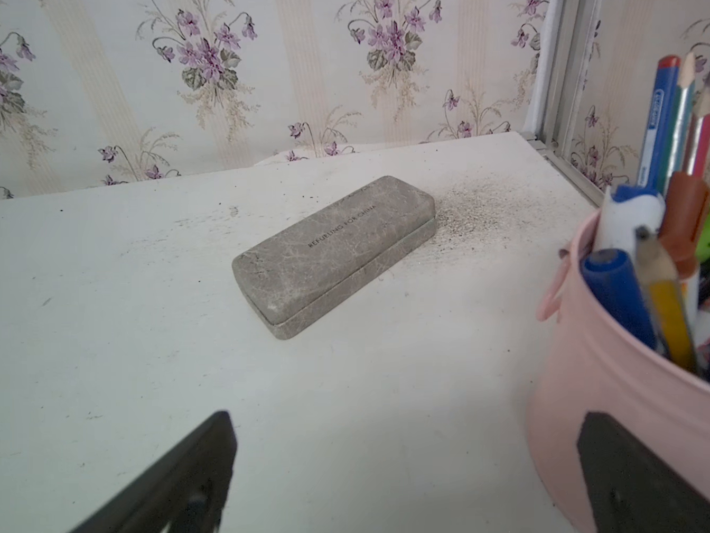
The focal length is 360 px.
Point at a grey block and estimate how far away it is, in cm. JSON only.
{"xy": [316, 262], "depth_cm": 26.2}
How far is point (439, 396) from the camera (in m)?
0.212
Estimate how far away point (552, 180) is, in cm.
39.8
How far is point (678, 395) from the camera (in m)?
0.101
